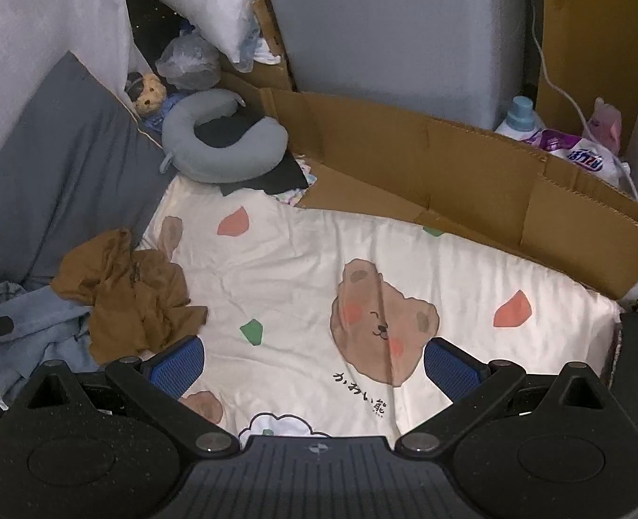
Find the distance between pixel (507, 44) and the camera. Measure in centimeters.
49.9
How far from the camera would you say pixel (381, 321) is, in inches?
23.0
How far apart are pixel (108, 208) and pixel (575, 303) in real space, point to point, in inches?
39.2
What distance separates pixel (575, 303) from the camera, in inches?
19.0
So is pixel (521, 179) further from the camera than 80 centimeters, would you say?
no
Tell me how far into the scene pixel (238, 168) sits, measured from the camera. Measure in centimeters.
75.7
